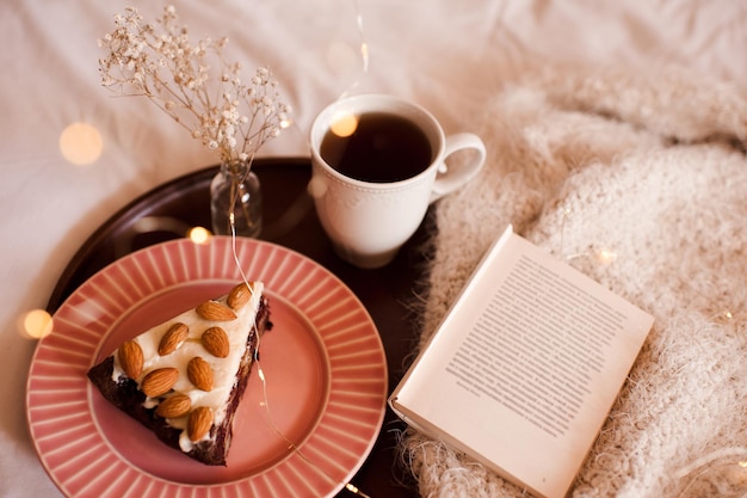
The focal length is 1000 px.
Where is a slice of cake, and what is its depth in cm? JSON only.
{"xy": [189, 373], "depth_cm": 57.3}
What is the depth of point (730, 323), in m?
0.644
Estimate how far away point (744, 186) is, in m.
0.715
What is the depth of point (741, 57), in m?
0.859
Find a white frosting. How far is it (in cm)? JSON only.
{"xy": [195, 350], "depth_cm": 58.3}
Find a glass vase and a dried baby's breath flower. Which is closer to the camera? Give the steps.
Glass vase: pixel (236, 201), depth ≈ 67.7 cm
Dried baby's breath flower: pixel (193, 83), depth ≈ 58.4 cm
Comparison: 58.4 < 67.7
Closer: dried baby's breath flower
